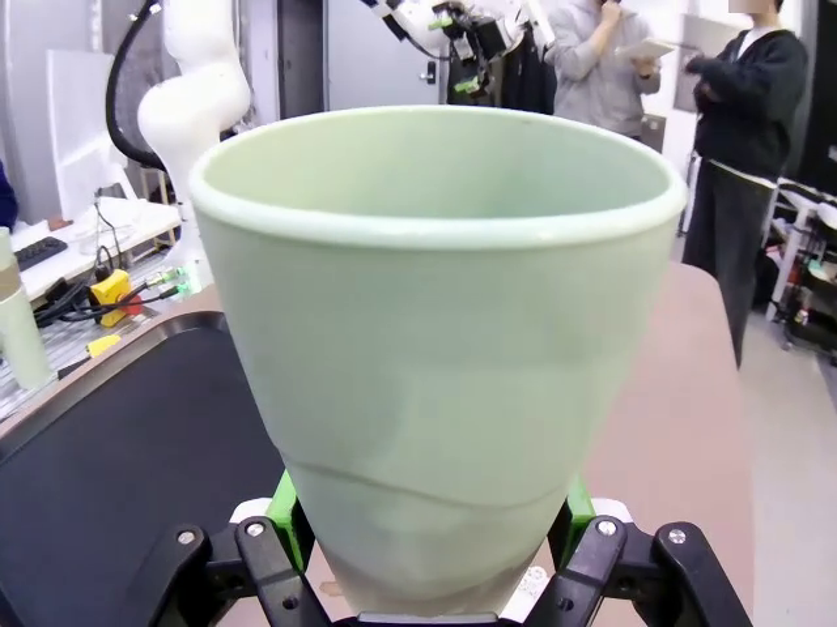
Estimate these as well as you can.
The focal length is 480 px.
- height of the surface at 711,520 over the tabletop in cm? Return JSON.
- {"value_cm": 0.0}
